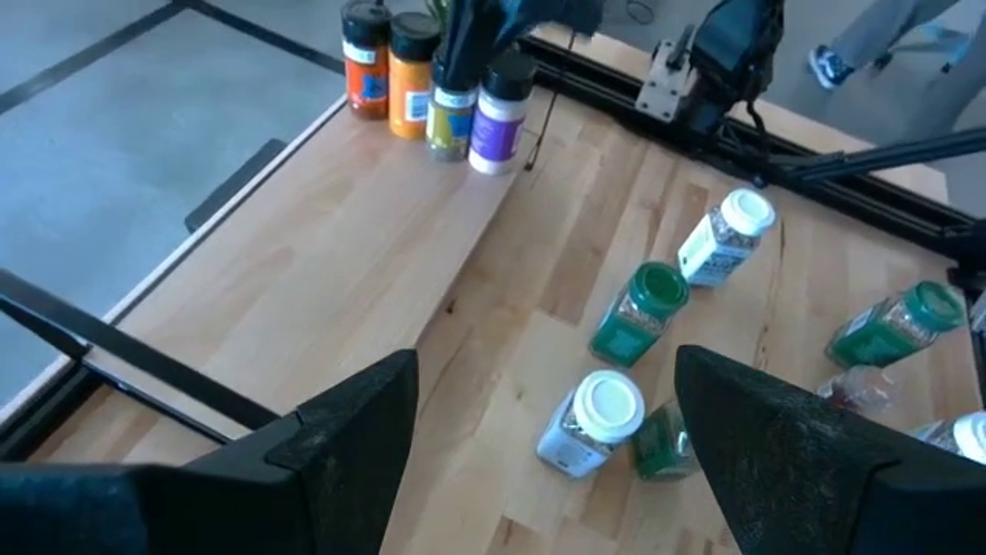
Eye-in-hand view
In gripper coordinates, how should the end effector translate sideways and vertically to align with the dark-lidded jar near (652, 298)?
Shift 10.7 cm to the right and 8.5 cm down.
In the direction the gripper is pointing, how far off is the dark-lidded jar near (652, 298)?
Around 25.4 cm forward.
